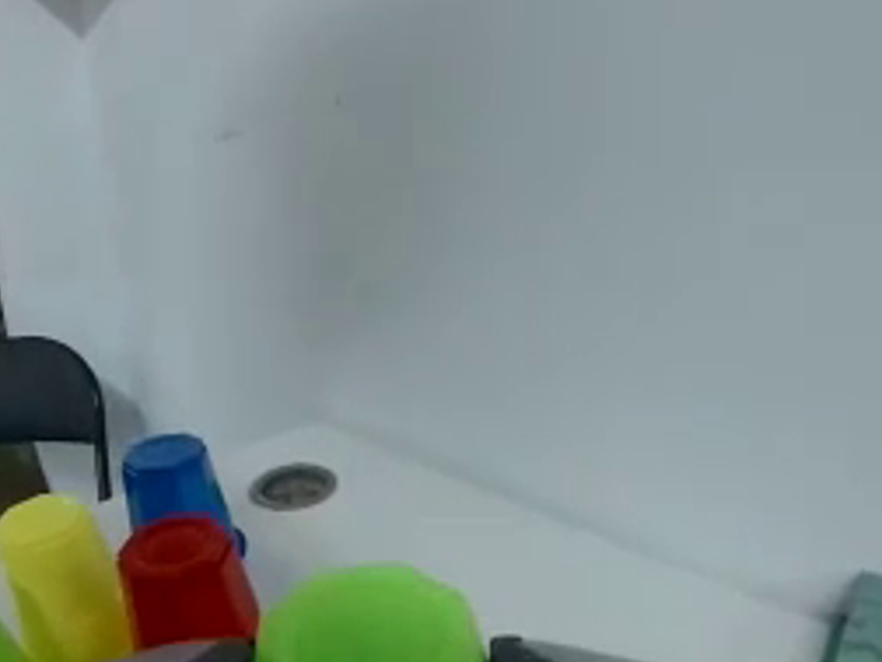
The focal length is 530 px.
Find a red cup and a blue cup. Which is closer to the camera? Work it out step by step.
Red cup: pixel (183, 569), depth ≈ 19.3 cm
Blue cup: pixel (166, 471), depth ≈ 27.6 cm
Compare the depths: 19.3 < 27.6
Closer to the camera: red cup
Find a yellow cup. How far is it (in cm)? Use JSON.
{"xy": [50, 544], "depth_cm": 21.9}
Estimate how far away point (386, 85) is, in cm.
34.8
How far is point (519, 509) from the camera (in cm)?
34.8
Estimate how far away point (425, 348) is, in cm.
39.1
